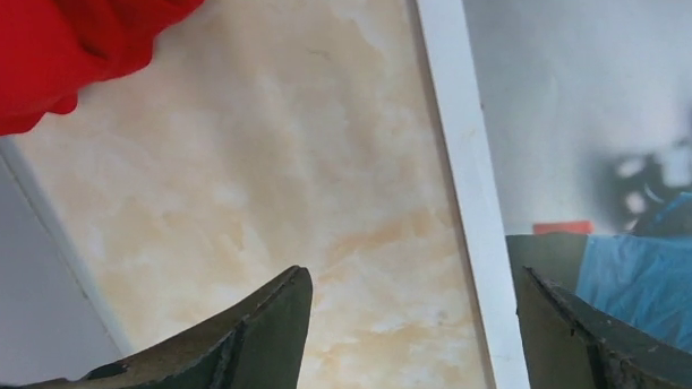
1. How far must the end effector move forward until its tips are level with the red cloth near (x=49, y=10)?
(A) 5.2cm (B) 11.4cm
A
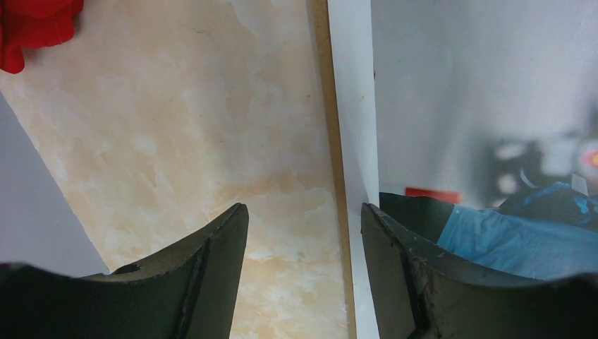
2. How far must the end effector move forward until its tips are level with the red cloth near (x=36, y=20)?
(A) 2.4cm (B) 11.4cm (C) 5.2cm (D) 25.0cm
C
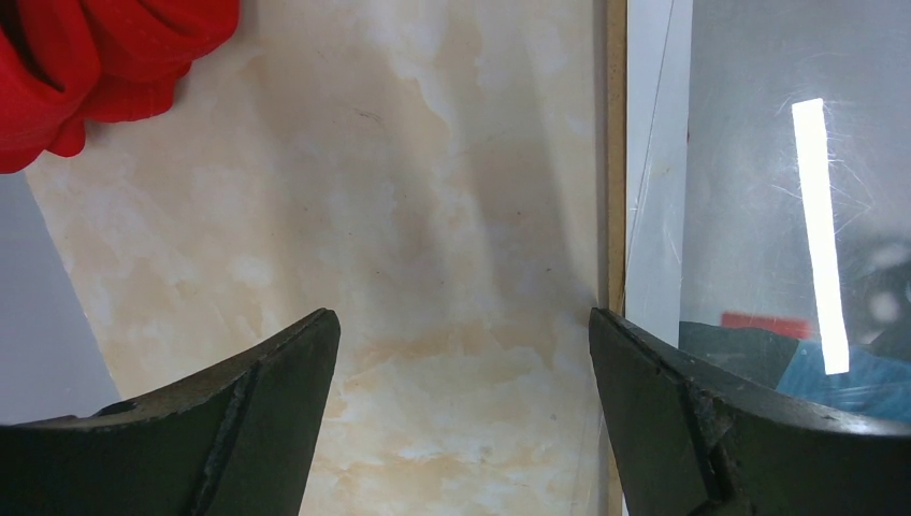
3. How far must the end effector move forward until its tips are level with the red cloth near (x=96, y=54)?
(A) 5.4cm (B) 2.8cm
B
